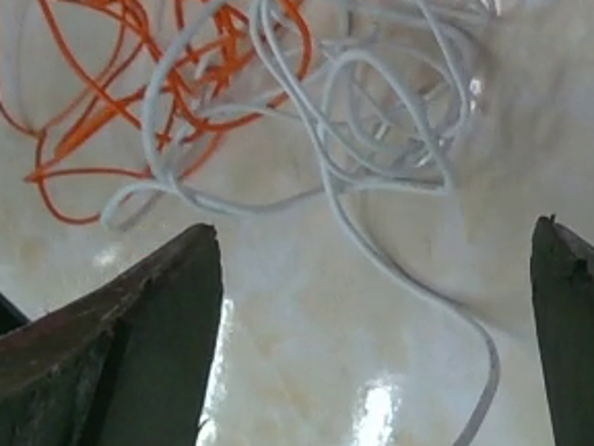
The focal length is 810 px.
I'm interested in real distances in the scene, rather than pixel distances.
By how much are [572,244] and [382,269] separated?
9.6 cm

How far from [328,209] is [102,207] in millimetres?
114

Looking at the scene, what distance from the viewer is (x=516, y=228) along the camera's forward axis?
0.629 feet

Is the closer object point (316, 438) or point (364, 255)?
point (364, 255)

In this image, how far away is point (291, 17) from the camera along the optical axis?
0.220 m

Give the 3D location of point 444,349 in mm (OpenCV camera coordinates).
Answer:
(39, 33, 214)

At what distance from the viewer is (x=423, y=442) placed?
226 mm

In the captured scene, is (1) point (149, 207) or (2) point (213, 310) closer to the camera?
(2) point (213, 310)

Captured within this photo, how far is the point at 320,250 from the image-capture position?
23.9 centimetres

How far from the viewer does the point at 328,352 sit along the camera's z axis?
0.244 meters

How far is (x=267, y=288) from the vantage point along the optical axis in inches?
10.13

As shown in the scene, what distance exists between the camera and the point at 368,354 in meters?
0.233

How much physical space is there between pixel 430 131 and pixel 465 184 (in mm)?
16

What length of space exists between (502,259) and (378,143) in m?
0.046

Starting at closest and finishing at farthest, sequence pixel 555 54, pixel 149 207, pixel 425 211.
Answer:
pixel 555 54
pixel 425 211
pixel 149 207

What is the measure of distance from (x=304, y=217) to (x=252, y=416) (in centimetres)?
7.4

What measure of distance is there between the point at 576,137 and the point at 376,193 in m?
0.061

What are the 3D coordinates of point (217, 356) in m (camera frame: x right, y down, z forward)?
(-0.025, 0.044, 0.281)

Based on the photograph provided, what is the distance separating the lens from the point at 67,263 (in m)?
0.337

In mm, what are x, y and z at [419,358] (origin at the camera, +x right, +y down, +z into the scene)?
(33, 36, 220)

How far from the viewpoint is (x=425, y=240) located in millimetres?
211

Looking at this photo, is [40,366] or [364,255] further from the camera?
[364,255]

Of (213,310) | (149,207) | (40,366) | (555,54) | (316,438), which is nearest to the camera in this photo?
(40,366)
